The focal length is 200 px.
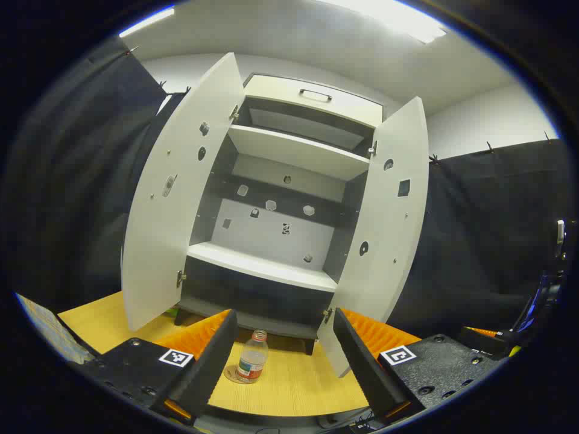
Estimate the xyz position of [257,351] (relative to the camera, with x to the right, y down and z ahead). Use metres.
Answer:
(-0.066, 0.323, 0.310)

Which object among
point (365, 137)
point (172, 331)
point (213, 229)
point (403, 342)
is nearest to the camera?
point (403, 342)

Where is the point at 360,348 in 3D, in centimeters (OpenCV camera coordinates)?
(4.0, 8.3, 7.8)

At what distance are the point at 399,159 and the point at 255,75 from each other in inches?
24.38

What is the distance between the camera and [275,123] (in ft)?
2.36

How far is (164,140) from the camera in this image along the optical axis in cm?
26.1

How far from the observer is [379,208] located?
1.400 feet

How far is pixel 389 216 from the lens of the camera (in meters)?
0.37

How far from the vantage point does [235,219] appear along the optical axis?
78.5cm

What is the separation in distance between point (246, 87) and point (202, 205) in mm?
503

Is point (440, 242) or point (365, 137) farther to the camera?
point (440, 242)

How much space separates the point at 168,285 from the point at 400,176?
0.63 meters

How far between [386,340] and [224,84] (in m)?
0.58

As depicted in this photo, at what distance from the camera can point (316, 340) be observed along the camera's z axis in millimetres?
542

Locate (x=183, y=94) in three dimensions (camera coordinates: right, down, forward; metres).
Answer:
(-0.733, -0.977, 0.936)

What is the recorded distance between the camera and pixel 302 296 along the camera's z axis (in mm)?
729

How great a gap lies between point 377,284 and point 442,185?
111.0 cm

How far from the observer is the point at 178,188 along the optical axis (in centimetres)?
36.8

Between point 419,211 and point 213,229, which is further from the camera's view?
point 213,229

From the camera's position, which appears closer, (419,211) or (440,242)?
(419,211)

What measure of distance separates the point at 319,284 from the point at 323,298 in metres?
0.11

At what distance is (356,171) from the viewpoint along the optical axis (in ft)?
2.19

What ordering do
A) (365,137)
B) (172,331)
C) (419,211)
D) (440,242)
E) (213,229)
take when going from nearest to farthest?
(419,211) < (172,331) < (365,137) < (213,229) < (440,242)
